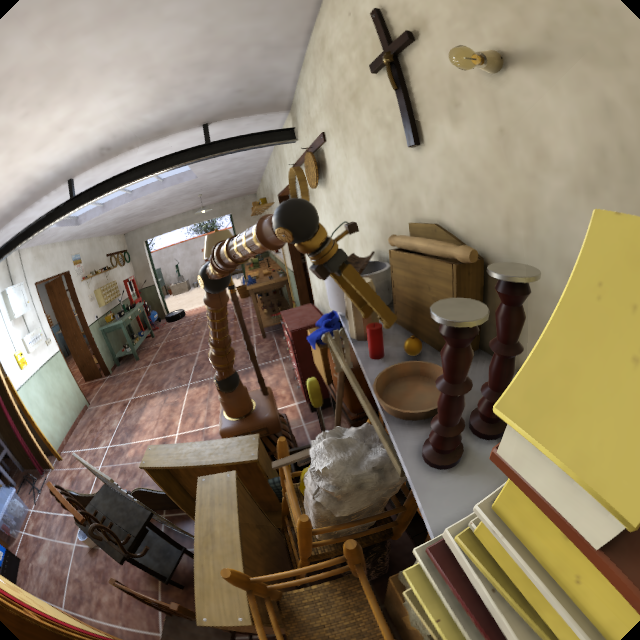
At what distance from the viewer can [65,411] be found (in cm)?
229.0

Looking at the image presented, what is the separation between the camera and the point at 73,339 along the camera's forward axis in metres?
3.31

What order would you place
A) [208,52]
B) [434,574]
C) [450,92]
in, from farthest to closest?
[208,52], [450,92], [434,574]

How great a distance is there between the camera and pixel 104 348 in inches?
149.26

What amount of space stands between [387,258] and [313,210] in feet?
1.97

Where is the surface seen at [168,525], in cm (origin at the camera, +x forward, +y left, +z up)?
(117.9, 100.8, -136.8)

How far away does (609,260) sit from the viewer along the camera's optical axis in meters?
0.08

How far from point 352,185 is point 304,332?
4.086 ft

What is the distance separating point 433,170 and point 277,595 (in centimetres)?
136.4

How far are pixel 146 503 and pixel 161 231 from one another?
630.7cm

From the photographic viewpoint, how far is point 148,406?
2.79m

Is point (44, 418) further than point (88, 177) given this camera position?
Yes

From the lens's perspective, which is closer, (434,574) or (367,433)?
(434,574)

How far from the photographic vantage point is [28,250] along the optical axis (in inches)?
77.59

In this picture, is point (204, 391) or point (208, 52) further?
point (204, 391)

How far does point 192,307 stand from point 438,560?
7.71m

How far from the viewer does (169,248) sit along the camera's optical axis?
9.20 m

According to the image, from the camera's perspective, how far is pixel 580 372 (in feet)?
0.25

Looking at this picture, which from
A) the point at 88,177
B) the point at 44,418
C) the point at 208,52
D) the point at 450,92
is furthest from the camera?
the point at 44,418

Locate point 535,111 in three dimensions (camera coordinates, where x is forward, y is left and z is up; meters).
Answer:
(0.254, -0.390, 0.377)

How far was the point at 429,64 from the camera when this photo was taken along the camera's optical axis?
16.08 inches

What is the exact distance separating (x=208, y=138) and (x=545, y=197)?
1992 millimetres

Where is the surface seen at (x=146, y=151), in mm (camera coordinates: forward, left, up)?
(1487, 1382, 1342)
